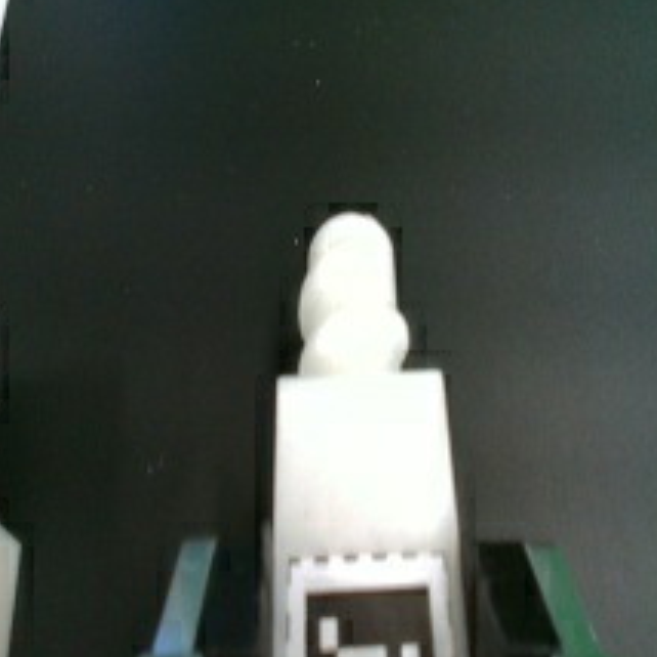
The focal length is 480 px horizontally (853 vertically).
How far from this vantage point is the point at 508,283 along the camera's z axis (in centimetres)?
13.0

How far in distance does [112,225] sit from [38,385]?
30 mm

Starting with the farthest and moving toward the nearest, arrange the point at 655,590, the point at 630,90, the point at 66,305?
the point at 630,90 > the point at 66,305 > the point at 655,590

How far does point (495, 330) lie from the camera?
0.413 ft

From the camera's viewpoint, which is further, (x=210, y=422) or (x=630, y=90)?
(x=630, y=90)

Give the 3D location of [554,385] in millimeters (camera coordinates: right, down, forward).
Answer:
(56, 8, 121)

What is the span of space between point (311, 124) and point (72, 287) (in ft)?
0.23

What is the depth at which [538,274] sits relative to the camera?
13.1 cm

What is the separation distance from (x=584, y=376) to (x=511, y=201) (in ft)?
0.11

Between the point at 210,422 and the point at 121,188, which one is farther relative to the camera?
the point at 121,188

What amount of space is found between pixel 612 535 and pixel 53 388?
5.26 inches

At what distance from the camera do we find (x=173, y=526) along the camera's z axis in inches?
4.34

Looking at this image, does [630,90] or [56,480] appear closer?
[56,480]

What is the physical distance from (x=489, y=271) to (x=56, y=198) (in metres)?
0.12

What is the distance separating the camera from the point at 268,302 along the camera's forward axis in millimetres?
128

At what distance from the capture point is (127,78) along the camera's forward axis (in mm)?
153

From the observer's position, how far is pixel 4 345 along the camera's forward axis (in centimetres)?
12.4

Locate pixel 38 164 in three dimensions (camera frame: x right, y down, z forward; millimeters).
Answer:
(-84, -27, 142)

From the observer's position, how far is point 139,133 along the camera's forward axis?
14.6cm

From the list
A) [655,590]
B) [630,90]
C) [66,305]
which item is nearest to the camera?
[655,590]

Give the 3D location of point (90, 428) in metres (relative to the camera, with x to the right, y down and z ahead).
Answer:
(-0.057, 0.013, 0.118)

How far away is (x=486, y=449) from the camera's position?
116 mm

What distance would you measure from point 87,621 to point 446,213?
10.6cm
